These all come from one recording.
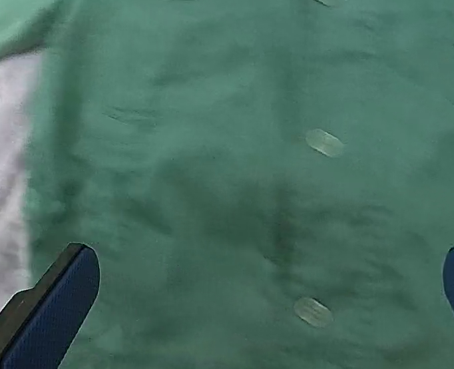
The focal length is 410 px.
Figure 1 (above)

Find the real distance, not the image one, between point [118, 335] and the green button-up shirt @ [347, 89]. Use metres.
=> 0.240 meters
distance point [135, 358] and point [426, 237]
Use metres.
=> 0.219 meters
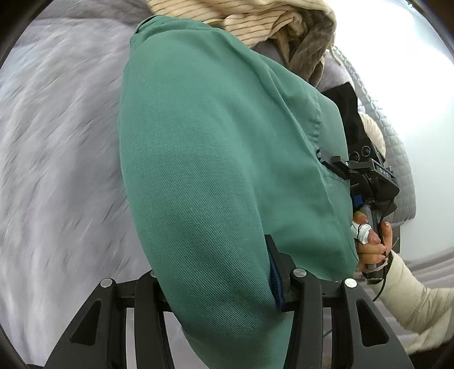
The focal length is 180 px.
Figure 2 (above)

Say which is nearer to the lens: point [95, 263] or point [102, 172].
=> point [95, 263]
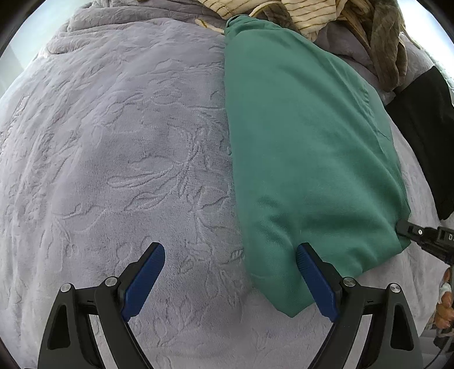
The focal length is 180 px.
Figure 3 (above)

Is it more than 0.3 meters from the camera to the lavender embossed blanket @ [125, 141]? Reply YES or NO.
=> NO
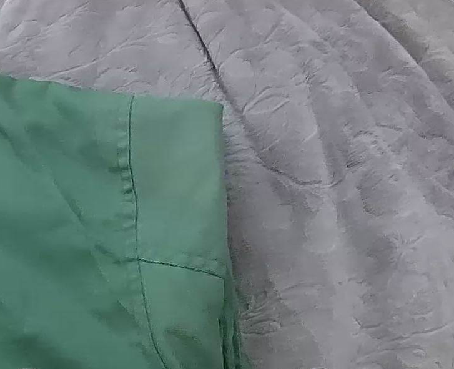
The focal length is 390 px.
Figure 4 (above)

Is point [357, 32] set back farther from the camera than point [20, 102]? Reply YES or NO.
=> YES
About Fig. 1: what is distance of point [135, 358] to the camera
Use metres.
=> 0.283 meters
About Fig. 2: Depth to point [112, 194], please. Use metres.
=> 0.180 meters
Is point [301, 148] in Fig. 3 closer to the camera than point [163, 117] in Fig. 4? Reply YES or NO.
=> YES
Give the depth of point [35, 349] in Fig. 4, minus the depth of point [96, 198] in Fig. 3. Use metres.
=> 0.060 meters
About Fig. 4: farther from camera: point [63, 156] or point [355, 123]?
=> point [355, 123]
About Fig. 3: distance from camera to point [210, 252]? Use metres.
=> 0.150 meters
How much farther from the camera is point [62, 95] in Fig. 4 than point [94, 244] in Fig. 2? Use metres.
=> 0.111 meters
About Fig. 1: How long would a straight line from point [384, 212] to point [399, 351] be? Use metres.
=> 0.089 meters
